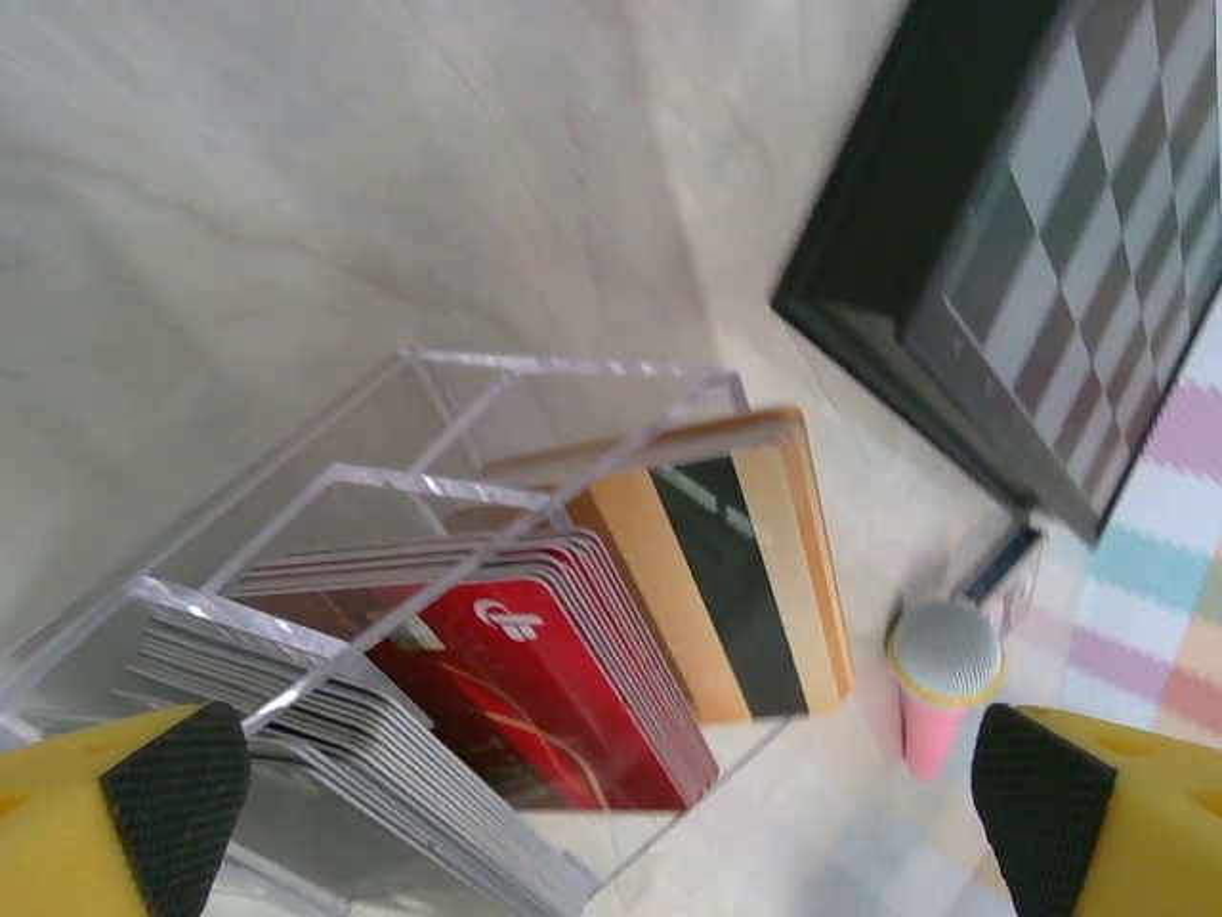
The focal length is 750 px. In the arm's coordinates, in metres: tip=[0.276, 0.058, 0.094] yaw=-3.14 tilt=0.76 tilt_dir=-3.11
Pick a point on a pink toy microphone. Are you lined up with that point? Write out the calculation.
Pink toy microphone: pixel (936, 688)
Where the gripper would land if lowered straight down: (462, 632)
Error right in the image ~ 0.256 m
Error up in the image ~ -0.175 m
Image right, in the arm's axes = (cos(yaw), sin(yaw)) = (cos(-3.14), sin(-3.14)) = (-1.000, -0.002)
Image up, in the arm's axes = (-sin(yaw), cos(yaw)) = (0.002, -1.000)
Move = error right * image right + error up * image up = 0.256 * (-1.000, -0.002) + (-0.175) * (0.002, -1.000) = (-0.256, 0.174) m
Target = tip + move = (0.276, 0.058) + (-0.256, 0.174) = (0.020, 0.232) m
Length of the move = sqrt((-0.256)**2 + 0.174**2) = 0.310 m
Lined up (within 0.02 m)? 0.310 >= 0.02, so no
